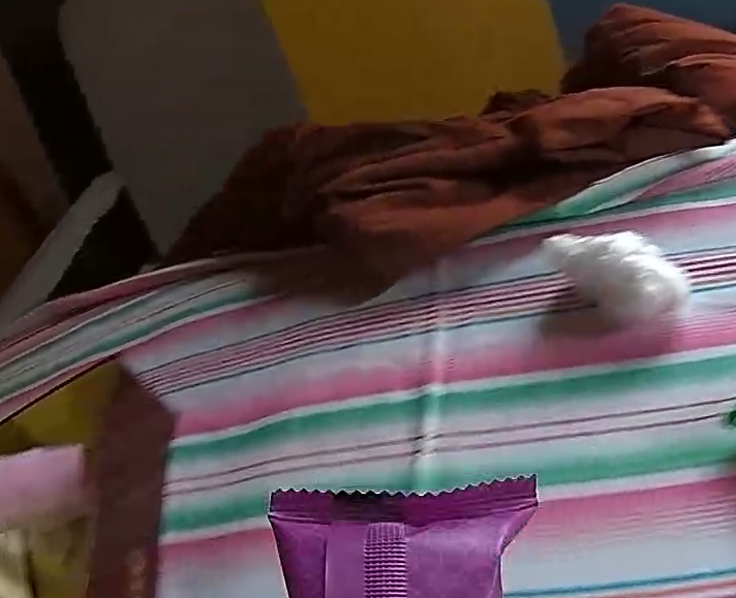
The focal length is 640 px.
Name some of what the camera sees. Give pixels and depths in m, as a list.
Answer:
- box wall (123,573): 0.244 m
- purple snack packet (402,563): 0.107 m
- crumpled white wad (619,274): 0.273 m

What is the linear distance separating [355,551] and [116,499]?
0.642 feet

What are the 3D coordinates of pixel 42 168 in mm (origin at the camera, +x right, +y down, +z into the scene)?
(-781, -361, 1401)

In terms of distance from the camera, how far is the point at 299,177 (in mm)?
399

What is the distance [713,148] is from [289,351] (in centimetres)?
29.0

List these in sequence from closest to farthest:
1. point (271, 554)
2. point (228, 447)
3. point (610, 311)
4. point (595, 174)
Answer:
point (271, 554) < point (610, 311) < point (228, 447) < point (595, 174)

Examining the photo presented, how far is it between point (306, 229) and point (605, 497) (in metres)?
0.268

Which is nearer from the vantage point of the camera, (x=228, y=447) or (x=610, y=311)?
(x=610, y=311)

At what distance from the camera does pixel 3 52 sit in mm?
1065

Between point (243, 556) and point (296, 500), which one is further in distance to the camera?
point (243, 556)

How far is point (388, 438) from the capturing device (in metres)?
0.281

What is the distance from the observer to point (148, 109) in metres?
0.998

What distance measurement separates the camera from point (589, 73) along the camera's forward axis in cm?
59.5

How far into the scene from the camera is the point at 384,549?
11.0 cm

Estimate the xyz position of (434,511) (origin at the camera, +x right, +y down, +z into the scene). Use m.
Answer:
(0.013, 0.041, 0.117)

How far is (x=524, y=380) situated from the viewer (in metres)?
0.279

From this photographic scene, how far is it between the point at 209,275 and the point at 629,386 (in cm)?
33.2

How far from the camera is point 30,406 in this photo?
14.05 inches
